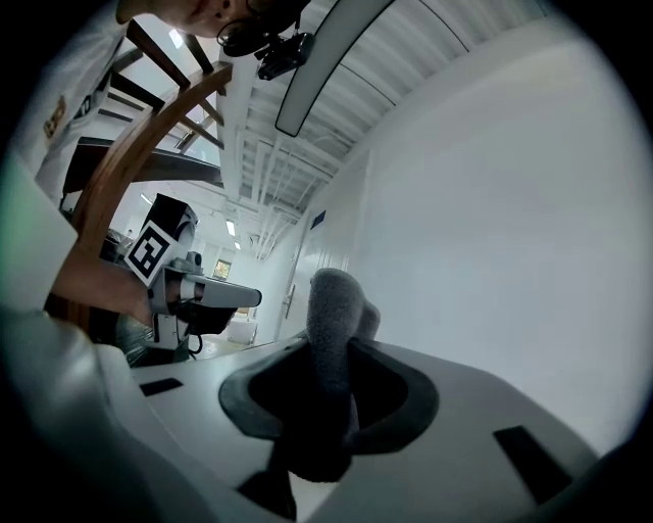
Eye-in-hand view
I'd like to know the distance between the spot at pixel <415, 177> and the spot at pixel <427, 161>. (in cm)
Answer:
8.0 cm
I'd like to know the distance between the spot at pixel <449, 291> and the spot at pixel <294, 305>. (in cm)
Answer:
121.6 cm
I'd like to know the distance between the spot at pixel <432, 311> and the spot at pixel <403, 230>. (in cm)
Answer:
29.4 cm
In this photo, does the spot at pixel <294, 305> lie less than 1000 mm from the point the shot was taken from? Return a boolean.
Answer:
false
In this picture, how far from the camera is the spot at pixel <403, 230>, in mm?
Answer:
515 mm
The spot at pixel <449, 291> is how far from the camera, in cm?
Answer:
32.0 cm
